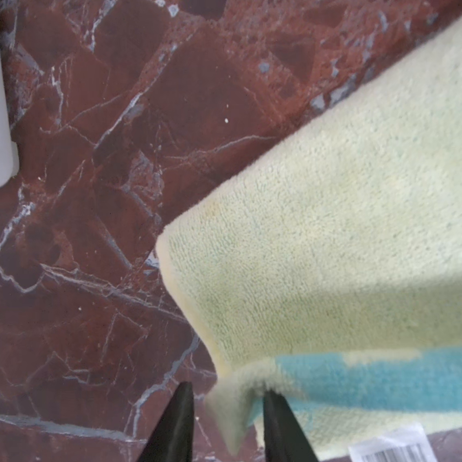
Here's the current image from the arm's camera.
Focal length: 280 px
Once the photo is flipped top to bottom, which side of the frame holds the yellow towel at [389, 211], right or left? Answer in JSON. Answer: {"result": "right"}
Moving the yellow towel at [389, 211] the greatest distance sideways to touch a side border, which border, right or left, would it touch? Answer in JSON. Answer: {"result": "left"}
